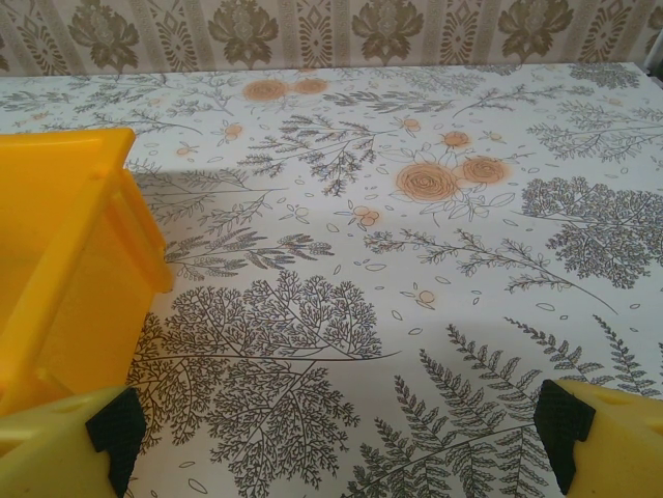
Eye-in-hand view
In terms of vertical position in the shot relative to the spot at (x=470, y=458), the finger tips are further up.
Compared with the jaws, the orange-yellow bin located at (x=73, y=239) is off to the left.
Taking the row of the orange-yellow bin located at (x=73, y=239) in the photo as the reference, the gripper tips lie below it.
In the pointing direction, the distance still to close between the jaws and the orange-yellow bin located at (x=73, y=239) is 6.1 cm.
